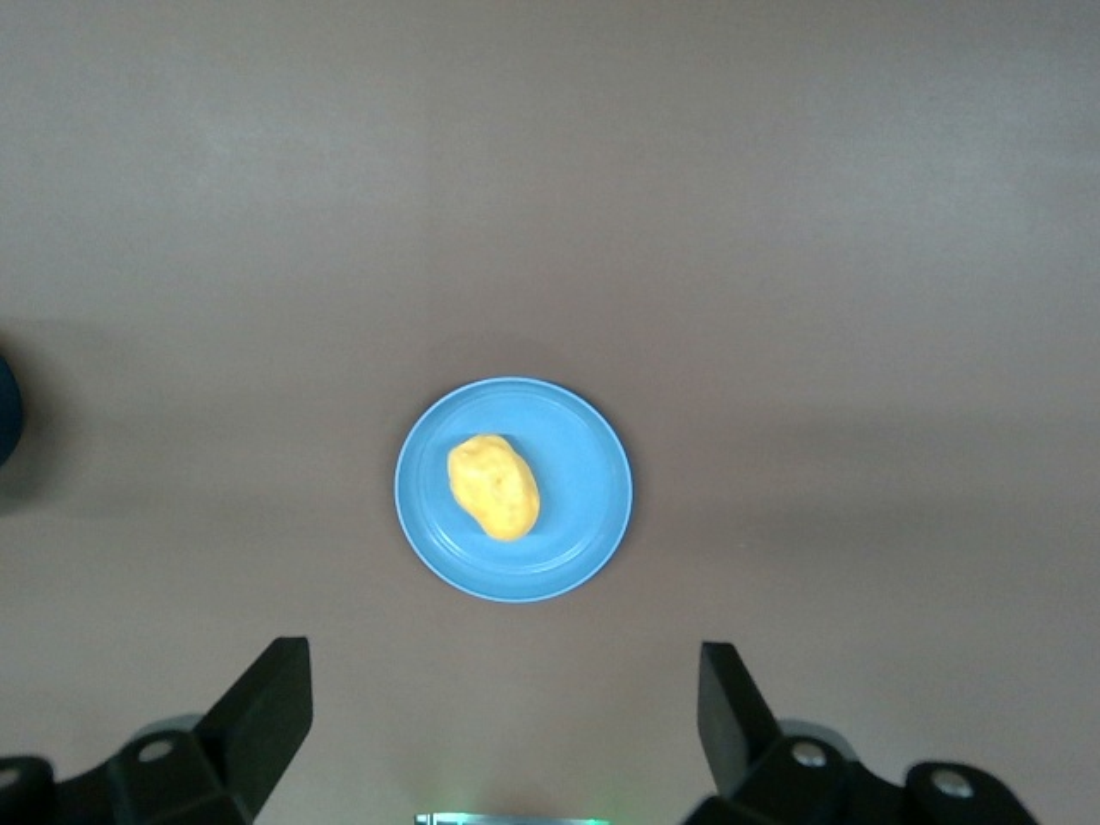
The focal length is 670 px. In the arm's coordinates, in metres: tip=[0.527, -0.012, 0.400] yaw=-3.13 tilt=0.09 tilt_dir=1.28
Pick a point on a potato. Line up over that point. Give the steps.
Potato: at (494, 488)
Going straight down, the gripper lands at: (549, 392)
Error right in the image ≈ -0.043 m
Error up in the image ≈ -0.069 m
Image right, in the arm's axes = (cos(yaw), sin(yaw)) = (cos(-3.13), sin(-3.13)) = (-1.000, -0.012)
Image up, in the arm's axes = (-sin(yaw), cos(yaw)) = (0.012, -1.000)
Move = error right * image right + error up * image up = -0.043 * (-1.000, -0.012) + (-0.069) * (0.012, -1.000) = (0.042, 0.070) m
Goal = tip + move = (0.527, -0.012) + (0.042, 0.070) = (0.569, 0.058) m
Distance to move = sqrt(0.042^2 + 0.070^2) = 0.082 m
Lined up before moving (within 0.02 m)? 0.082 >= 0.02, so no
